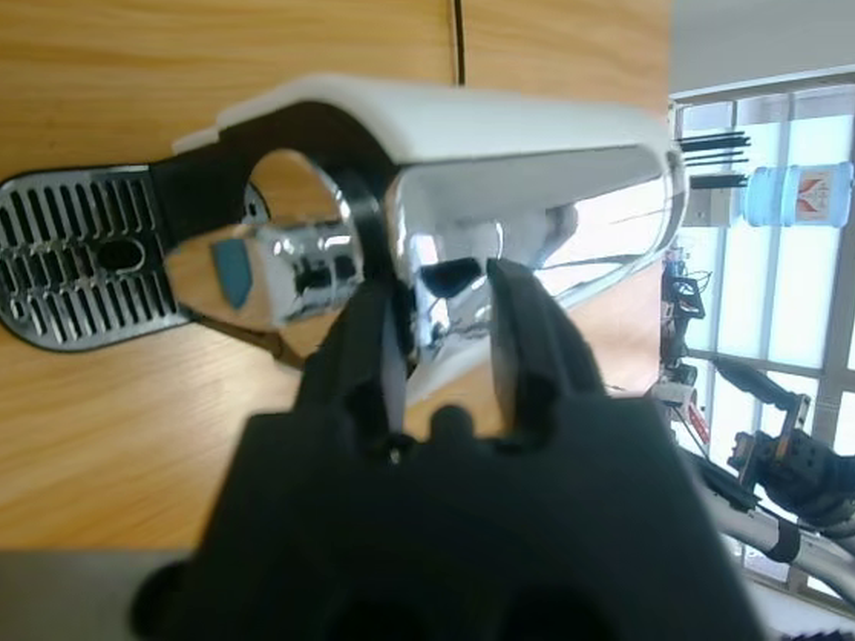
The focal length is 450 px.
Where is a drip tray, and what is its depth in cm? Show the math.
Position in the image: (66, 243)
Endpoints: (49, 172), (99, 348)
Size in pixels = √((99 - 49)² + (348 - 172)²) = 183 px
Actual size ≈ 8.2 cm
Distance from the camera = focal length × actual size / size in pixels = 450 × 8.2 / 183 = 20.2 cm
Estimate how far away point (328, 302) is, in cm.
12.4
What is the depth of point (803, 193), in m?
1.921
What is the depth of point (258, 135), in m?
0.146
